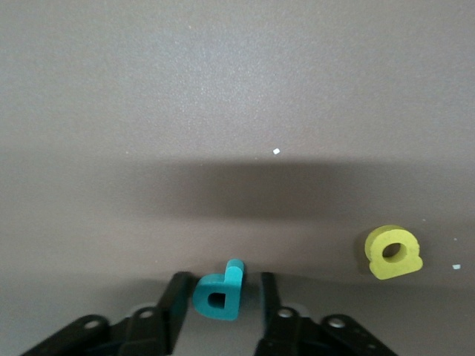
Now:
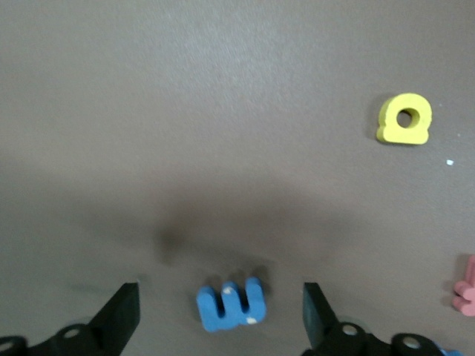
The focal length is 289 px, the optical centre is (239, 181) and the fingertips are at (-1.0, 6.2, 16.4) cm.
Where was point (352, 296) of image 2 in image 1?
out of view
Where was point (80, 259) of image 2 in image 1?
out of view
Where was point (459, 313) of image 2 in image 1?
out of view
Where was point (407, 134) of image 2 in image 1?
[400, 266]
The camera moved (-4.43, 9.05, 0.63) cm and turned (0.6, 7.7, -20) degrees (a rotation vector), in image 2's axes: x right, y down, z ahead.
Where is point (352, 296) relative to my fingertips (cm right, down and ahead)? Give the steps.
In image 1: out of view, so can't triangulate
Depth by eye ≈ 16.7 cm
Right of the camera = (x − centre x) × depth ÷ focal length = (352 − 239) × 16.7 ÷ 289 = 6.5 cm
Down from the camera = (y − centre y) × depth ÷ focal length = (296 − 181) × 16.7 ÷ 289 = 6.6 cm
From the fingertips = (right, down, depth) − fingertips = (6.5, 6.6, 16.7) − (-1.0, 6.2, 16.4) = (7.5, 0.4, 0.3) cm
Between the fingers? no
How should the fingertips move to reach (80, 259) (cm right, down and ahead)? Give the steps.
In image 1: out of view, so can't triangulate
Depth by eye ≈ 16.2 cm
Right of the camera ≈ -9.0 cm
Down from the camera ≈ 4.5 cm
From the fingertips = (right, down, depth) − fingertips = (-9.0, 4.5, 16.2) − (-1.0, 6.2, 16.4) = (-8.0, -1.7, -0.2) cm
Between the fingers? no
